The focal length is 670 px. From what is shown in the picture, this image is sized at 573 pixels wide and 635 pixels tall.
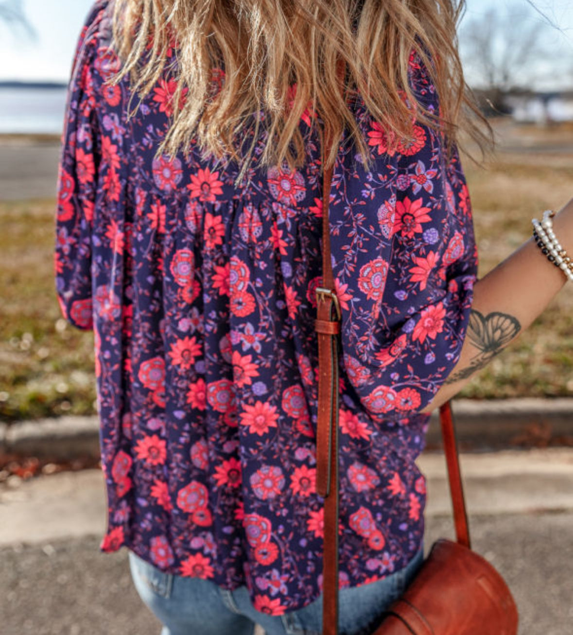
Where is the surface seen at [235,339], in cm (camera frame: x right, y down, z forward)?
(-8, 3, 99)

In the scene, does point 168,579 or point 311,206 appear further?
point 168,579

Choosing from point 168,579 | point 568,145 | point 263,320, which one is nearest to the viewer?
point 263,320

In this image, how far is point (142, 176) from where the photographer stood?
40.1 inches

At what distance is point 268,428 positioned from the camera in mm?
1027

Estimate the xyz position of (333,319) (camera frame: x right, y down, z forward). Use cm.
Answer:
(6, 0, 90)

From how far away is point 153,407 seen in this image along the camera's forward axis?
3.69 ft

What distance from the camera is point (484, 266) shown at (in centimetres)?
495

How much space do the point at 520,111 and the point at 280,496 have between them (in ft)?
80.9

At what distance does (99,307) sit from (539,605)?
1.85 meters

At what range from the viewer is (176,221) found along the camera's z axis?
3.30 ft

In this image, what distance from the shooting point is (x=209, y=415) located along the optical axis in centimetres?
107

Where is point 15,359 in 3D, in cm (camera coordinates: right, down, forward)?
(-140, 22, 348)

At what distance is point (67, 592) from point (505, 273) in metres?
1.93

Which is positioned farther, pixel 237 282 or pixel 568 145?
pixel 568 145

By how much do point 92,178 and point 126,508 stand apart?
0.58 meters

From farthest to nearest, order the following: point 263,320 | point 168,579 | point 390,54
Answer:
point 168,579
point 263,320
point 390,54

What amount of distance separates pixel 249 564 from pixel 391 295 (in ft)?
1.68

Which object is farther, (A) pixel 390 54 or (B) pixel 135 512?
(B) pixel 135 512

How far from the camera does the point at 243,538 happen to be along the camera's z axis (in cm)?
113

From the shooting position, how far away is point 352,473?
104 cm

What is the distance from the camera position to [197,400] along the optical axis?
1078 mm

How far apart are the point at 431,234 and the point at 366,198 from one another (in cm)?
10
